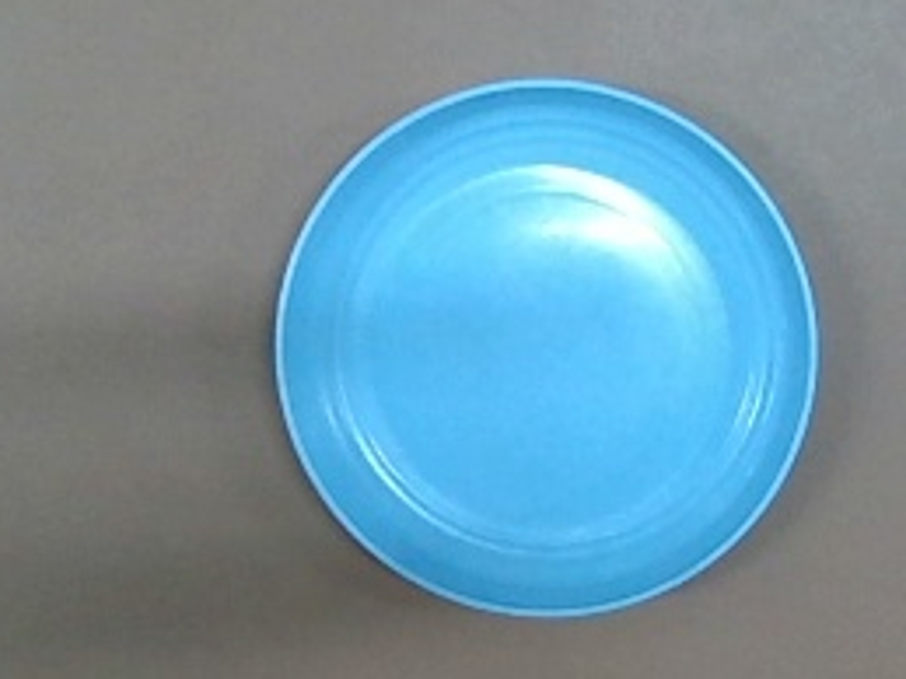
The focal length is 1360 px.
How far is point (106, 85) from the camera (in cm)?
49.8
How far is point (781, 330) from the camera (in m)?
0.503
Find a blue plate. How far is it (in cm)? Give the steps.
Position in the image: (543, 348)
Opposite edges: (274, 350), (820, 350)
Size in pixels = 820 - 274 = 546 px
Actual size ≈ 19.8 cm
Distance = focal length · actual size / size in pixels = 1360 · 19.8 / 546 = 49.3 cm
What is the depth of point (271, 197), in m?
0.506
